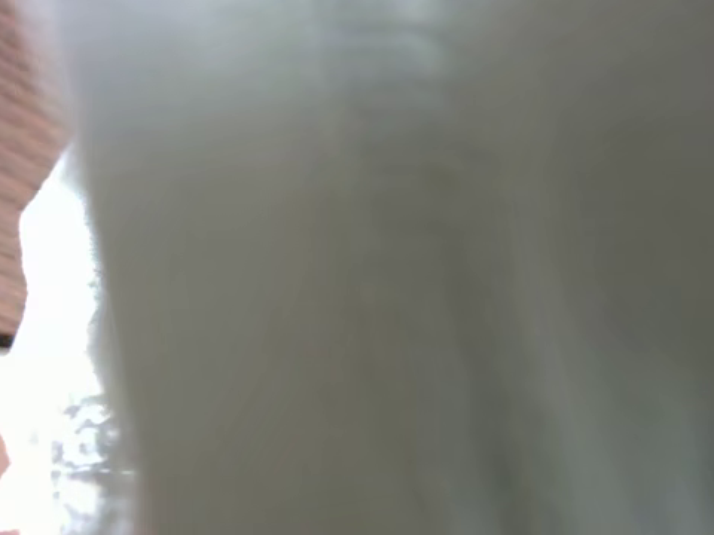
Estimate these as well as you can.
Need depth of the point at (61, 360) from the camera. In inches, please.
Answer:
approximately 4.2 in
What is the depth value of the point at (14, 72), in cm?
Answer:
approximately 7.1 cm
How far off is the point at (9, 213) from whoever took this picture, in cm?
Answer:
approximately 8.5 cm
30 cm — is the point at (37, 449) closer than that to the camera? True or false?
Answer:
true
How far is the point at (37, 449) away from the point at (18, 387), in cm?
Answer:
approximately 2.2 cm
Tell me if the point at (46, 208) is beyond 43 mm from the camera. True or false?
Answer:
true
